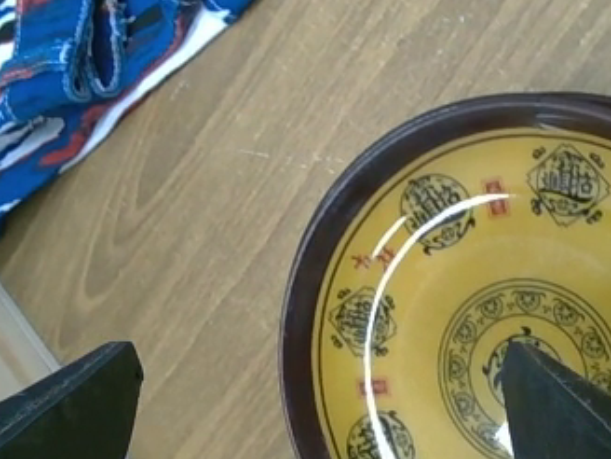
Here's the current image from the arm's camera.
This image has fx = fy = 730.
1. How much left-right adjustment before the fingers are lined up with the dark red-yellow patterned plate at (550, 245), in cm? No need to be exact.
6 cm right
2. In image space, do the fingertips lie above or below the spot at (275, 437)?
above
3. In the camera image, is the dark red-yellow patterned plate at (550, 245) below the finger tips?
no
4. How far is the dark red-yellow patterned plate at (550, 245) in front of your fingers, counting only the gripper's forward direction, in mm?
53 mm
